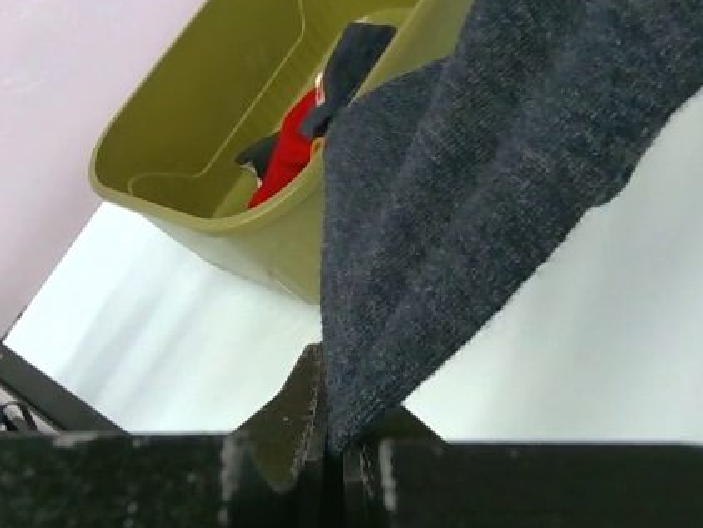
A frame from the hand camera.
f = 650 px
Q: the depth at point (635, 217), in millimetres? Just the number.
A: 462
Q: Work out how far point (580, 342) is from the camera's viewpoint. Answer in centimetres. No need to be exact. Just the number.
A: 44
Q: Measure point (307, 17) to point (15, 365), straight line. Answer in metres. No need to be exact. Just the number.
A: 0.51
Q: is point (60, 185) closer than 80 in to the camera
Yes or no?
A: Yes.
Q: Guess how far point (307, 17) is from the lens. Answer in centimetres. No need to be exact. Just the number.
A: 72
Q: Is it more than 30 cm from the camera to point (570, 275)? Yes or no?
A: Yes.
